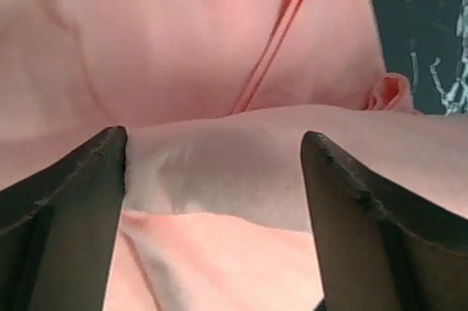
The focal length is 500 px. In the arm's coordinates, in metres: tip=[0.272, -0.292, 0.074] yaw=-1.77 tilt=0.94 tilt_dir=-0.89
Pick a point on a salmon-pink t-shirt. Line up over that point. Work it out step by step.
Salmon-pink t-shirt: pixel (195, 1)
Where the gripper would land: (151, 123)
Error right in the picture ≈ 0.036 m
Error up in the picture ≈ 0.041 m
Picture right, in the arm's axes = (cos(yaw), sin(yaw)) = (cos(-1.77), sin(-1.77)) = (-0.198, -0.980)
Picture up, in the arm's axes = (-sin(yaw), cos(yaw)) = (0.980, -0.198)
Move = error right × picture right + error up × picture up = 0.036 × (-0.198, -0.980) + 0.041 × (0.980, -0.198) = (0.033, -0.043) m
Goal = tip + move = (0.272, -0.292) + (0.033, -0.043) = (0.305, -0.335) m
Distance to move = √(0.033² + (-0.043)²) = 0.054 m
Lined up before moving (within 0.02 m)? 0.054 ≥ 0.02, so no
